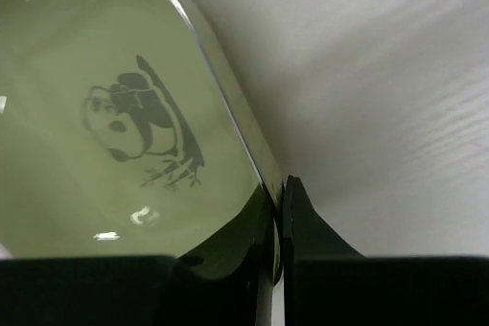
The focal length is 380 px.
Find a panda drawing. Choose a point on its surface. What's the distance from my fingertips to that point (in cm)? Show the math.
Where the fingertips would meet: at (283, 187), depth ≈ 14.9 cm
Panda drawing: at (132, 116), depth ≈ 15.3 cm
Ahead = object depth - fingertip depth = 15.3 - 14.9 = 0.4 cm
Right of the fingertips ≈ -6.1 cm
Down from the fingertips ≈ -2.8 cm
Straight-line distance = √(ahead² + right² + down²) = √(0.4² + (-6.1)² + (-2.8)²) = 6.7 cm
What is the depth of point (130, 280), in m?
0.033
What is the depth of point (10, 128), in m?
0.158
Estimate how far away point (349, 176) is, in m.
0.155
